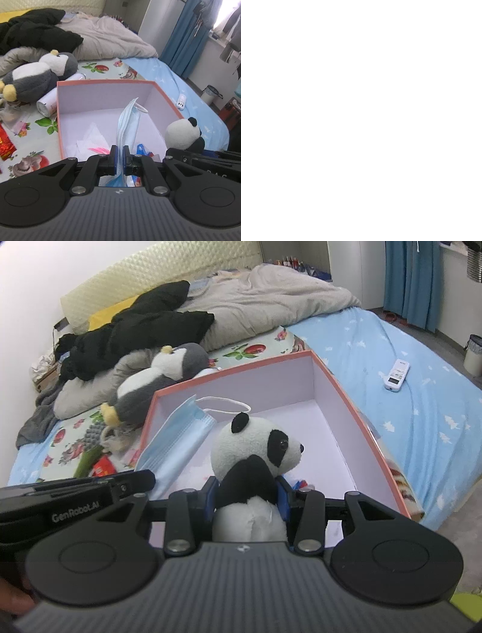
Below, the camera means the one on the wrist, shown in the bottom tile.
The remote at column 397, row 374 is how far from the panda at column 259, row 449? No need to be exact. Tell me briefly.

I'd say 503 millimeters.

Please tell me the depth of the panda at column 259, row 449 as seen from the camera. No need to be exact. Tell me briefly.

Roughly 124 millimeters.

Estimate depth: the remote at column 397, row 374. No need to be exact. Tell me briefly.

It's about 443 millimeters away.

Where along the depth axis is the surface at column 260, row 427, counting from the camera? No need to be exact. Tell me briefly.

The surface at column 260, row 427 sits about 129 millimeters away.

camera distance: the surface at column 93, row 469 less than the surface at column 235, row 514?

Nope.

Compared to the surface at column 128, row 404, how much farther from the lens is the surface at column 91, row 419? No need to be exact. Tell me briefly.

by 169 millimeters

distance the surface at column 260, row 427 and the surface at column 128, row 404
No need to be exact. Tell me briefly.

Just about 427 millimeters.

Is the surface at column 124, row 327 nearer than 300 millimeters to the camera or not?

Nope.

